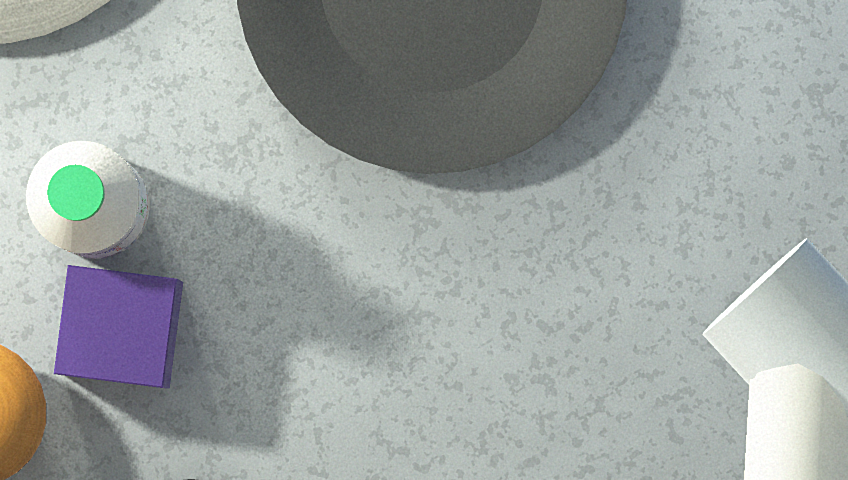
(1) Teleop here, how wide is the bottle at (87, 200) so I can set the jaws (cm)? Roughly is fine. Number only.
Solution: 6
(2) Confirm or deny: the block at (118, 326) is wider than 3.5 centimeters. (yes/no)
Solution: yes
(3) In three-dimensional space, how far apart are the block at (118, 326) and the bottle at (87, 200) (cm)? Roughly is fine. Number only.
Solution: 11
